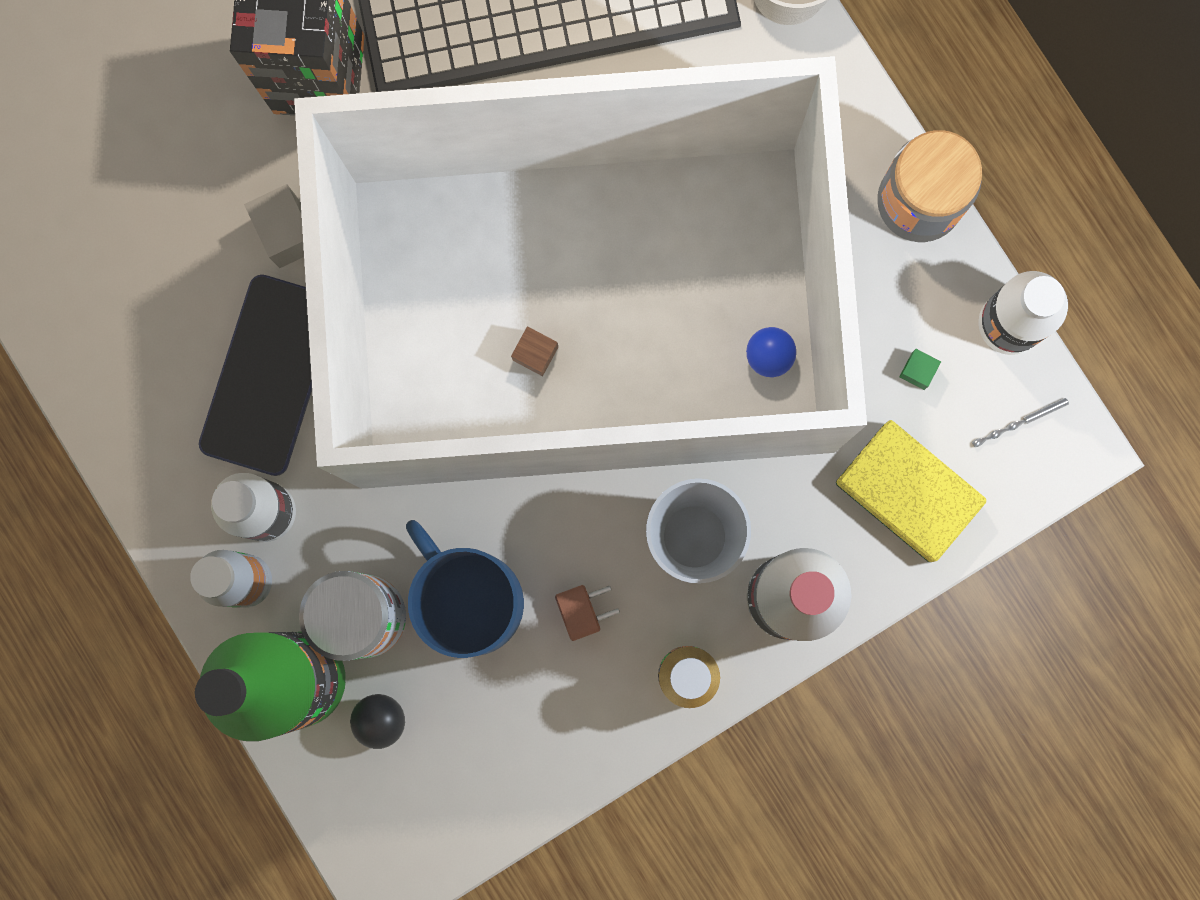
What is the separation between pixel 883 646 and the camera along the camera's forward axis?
2.177 m

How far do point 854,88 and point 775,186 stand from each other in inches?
4.10

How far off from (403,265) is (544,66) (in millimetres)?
199

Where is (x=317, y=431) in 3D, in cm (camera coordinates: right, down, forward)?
(-19.5, -1.3, 134.9)

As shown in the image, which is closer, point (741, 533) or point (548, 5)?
point (741, 533)

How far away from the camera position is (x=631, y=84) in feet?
4.486

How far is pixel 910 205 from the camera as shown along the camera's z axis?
148.3 cm

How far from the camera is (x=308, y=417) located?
5.158 ft

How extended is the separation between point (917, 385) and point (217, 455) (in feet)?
1.846

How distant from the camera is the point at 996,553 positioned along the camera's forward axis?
5.095 feet

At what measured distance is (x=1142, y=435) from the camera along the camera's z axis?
219.3cm

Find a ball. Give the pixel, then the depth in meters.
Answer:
(771, 352), 1.528 meters

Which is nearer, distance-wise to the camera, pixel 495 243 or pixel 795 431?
pixel 795 431

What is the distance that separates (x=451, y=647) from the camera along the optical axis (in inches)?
61.01

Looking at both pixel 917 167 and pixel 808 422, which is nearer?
pixel 808 422

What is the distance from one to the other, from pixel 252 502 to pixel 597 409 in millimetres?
294

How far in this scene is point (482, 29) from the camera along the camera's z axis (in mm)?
1581

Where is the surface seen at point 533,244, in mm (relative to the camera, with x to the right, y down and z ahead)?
(-54, -166, 1578)
